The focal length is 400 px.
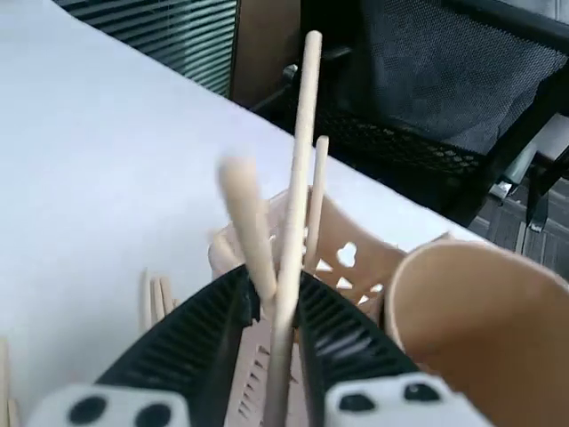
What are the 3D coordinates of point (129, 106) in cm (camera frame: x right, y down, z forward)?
(-20.0, -13.2, 49.3)

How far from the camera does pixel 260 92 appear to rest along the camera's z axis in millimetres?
1298

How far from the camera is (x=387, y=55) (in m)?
0.718

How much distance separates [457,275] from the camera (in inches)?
6.29

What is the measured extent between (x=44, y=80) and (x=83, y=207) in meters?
0.229

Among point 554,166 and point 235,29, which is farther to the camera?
point 554,166

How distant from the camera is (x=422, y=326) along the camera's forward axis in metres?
0.183

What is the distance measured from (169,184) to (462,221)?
0.595m

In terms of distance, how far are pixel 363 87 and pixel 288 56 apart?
0.608 meters

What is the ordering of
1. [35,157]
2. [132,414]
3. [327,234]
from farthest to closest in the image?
[35,157] > [327,234] > [132,414]

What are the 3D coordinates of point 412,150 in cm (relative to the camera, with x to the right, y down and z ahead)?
(23.0, -12.1, 76.9)

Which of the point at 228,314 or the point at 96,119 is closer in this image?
the point at 228,314

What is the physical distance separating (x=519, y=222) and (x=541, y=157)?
41.3 centimetres

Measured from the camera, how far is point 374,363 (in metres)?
0.088

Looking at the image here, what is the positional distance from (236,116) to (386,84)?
1.153ft

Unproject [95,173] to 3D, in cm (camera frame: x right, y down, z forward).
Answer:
(-19.7, -4.0, 40.2)

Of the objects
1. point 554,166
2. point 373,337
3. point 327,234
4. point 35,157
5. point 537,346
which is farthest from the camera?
point 554,166

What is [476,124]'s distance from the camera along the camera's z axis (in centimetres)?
69.8

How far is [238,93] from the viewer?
4.010 feet

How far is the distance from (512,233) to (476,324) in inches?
62.44

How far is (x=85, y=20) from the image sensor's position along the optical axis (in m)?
0.775

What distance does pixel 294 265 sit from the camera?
0.125 m

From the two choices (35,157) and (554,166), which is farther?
(554,166)
